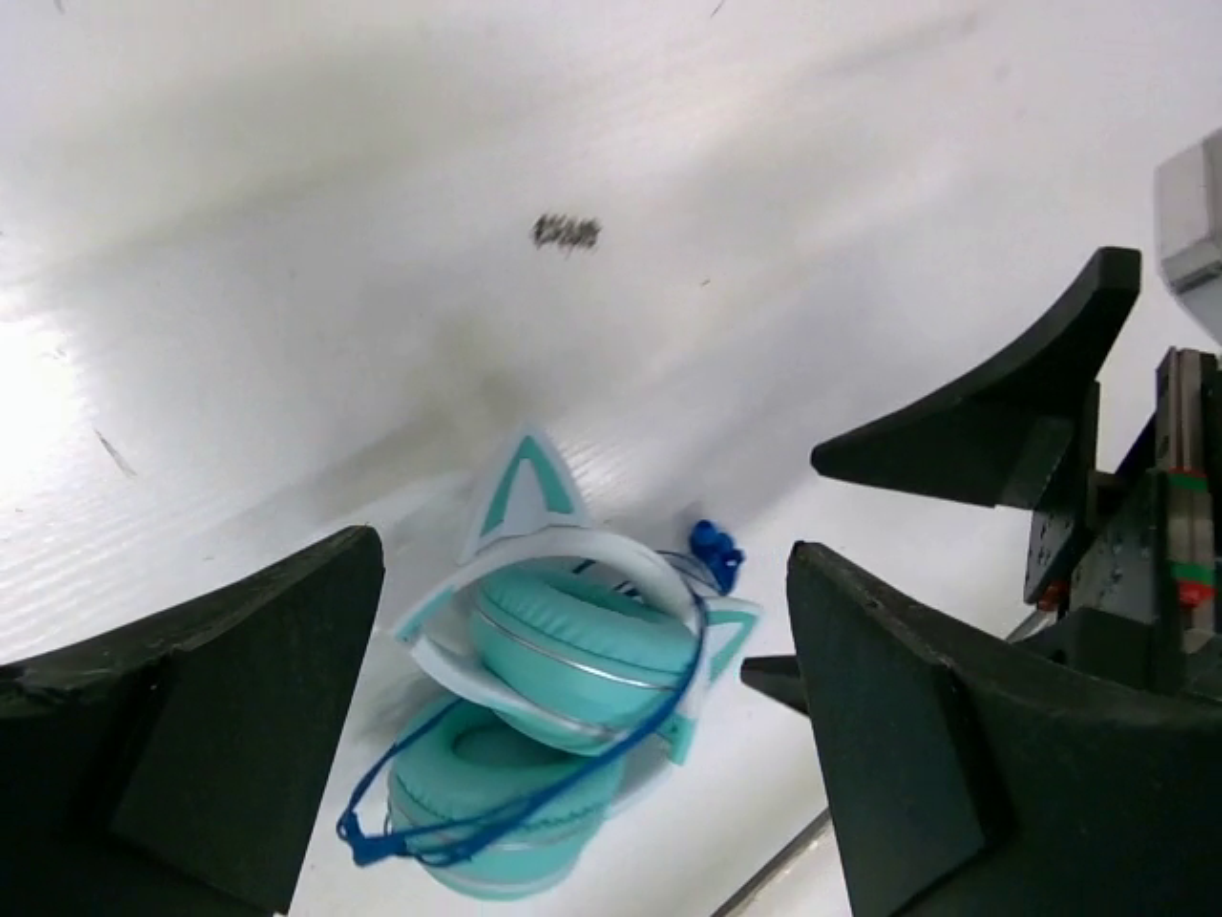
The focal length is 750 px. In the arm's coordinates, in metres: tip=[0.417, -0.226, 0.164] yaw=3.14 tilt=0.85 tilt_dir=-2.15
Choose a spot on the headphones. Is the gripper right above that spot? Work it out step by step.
Headphones: at (575, 648)
Going straight down, the gripper lands at: (382, 438)
Error right in the image ≈ 0.044 m
Error up in the image ≈ -0.067 m
Image right, in the arm's axes = (cos(yaw), sin(yaw)) = (cos(3.14), sin(3.14)) = (-1.000, 0.002)
Image up, in the arm's axes = (-sin(yaw), cos(yaw)) = (-0.002, -1.000)
Move = error right · image right + error up · image up = 0.044 · (-1.000, 0.002) + (-0.067) · (-0.002, -1.000) = (-0.044, 0.067) m
New position = tip + move = (0.417, -0.226) + (-0.044, 0.067) = (0.373, -0.159) m
Distance to move = √((-0.044)² + 0.067²) = 0.080 m
Lined up (within 0.02 m)? 0.080 ≥ 0.02, so no
